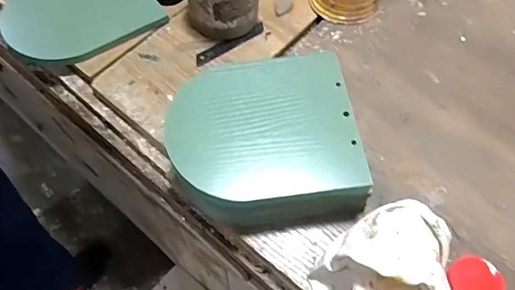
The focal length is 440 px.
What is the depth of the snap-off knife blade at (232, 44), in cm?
53.4
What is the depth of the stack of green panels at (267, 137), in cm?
42.5
